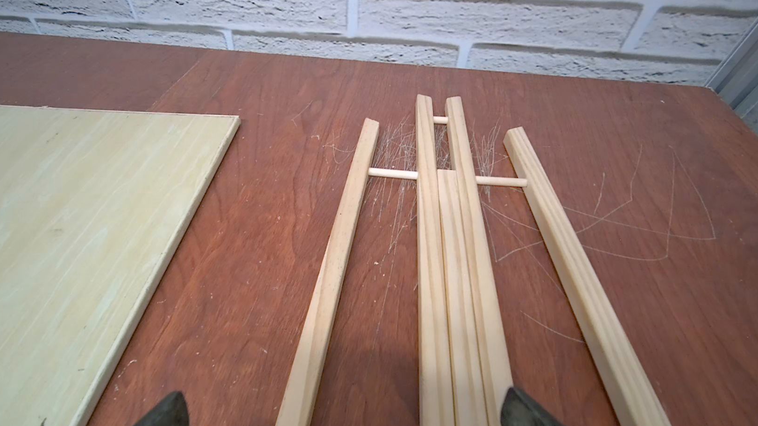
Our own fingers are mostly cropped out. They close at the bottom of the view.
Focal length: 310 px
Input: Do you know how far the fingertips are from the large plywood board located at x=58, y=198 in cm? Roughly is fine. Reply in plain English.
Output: Distance from the fingertips to the large plywood board located at x=58, y=198: 29 centimetres.
